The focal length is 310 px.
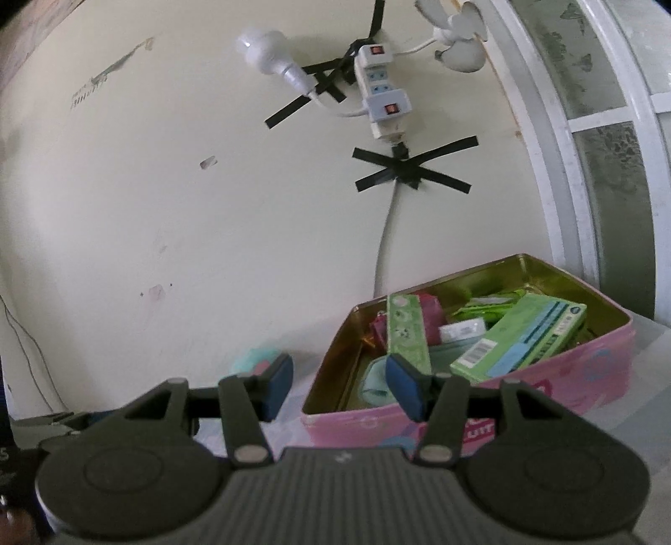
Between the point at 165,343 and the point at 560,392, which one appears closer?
the point at 560,392

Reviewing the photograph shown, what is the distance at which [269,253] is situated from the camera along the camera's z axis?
0.50 meters

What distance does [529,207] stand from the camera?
487 millimetres

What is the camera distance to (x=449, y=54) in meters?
0.29

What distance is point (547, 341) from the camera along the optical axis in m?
0.22

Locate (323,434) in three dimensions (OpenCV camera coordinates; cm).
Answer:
(-1.5, 11.6, 23.5)

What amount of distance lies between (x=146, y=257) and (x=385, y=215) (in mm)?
439

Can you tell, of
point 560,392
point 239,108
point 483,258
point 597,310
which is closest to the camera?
point 560,392

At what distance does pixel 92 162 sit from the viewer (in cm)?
44.8

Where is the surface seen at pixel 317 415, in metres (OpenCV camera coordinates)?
(-0.020, 0.099, 0.236)

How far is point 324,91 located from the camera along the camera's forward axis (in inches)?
17.10

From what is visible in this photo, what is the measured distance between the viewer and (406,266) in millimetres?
511

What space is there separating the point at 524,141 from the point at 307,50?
1.369 feet

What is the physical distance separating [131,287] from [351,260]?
43.1 cm

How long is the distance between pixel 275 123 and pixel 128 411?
493 mm

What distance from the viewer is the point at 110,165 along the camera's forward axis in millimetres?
453

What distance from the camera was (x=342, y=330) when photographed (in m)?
0.43

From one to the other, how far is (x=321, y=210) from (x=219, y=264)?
195 millimetres

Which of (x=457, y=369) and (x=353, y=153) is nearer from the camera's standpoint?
(x=457, y=369)

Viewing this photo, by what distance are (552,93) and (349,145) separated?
371mm

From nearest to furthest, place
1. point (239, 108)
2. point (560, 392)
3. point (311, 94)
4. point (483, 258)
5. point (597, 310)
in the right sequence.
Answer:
point (560, 392), point (597, 310), point (311, 94), point (239, 108), point (483, 258)

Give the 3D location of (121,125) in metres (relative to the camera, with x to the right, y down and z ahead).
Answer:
(-0.431, -0.326, 0.432)

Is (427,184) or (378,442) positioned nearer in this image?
(378,442)
